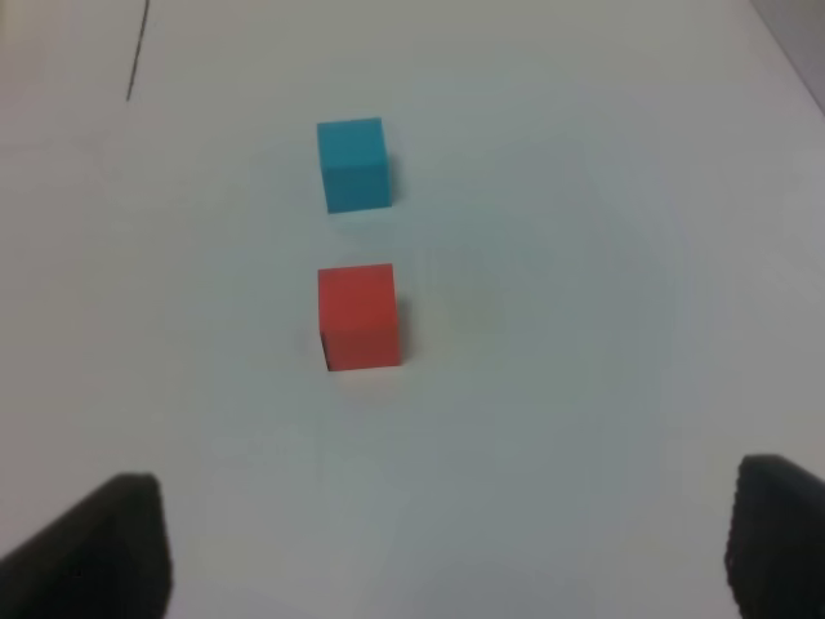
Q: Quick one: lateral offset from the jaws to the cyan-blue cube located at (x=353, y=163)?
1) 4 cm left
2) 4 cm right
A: 1
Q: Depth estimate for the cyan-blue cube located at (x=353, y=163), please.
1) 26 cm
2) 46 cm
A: 2
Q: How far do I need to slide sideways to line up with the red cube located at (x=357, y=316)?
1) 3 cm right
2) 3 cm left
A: 2
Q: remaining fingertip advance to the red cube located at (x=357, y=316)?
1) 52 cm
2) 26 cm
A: 2
